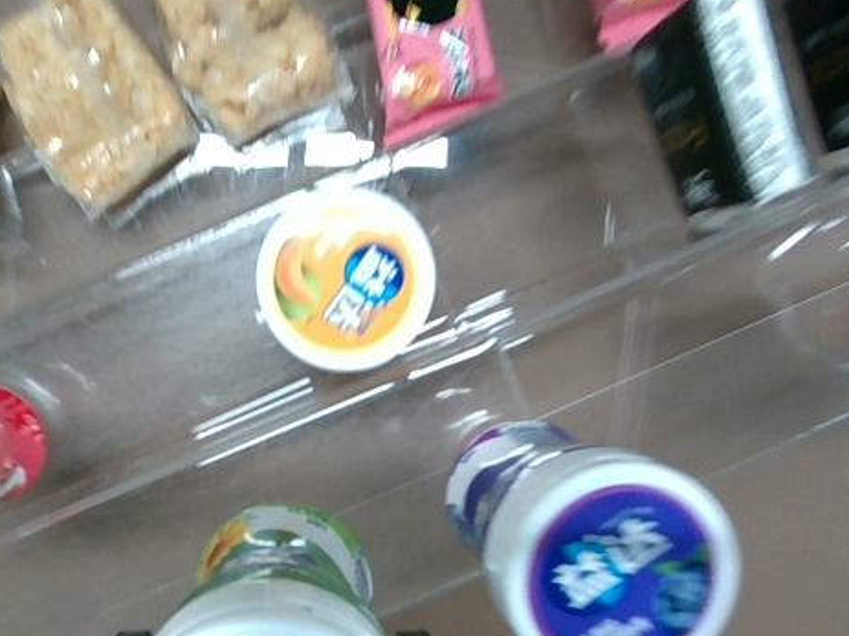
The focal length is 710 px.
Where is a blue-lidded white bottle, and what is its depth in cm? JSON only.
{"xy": [611, 550], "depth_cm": 16.1}
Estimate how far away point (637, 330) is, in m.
0.39
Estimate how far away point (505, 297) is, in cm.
38.3
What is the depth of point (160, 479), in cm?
39.1
